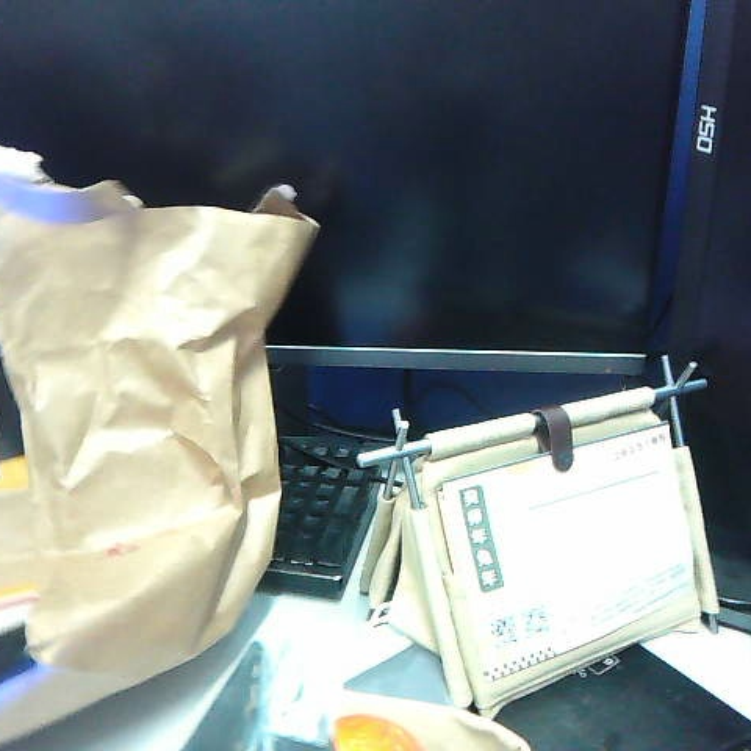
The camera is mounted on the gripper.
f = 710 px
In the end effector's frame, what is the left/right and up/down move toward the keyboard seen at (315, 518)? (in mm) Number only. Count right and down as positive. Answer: (-15, 291)
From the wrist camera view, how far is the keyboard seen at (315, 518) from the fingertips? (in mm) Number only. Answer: 445
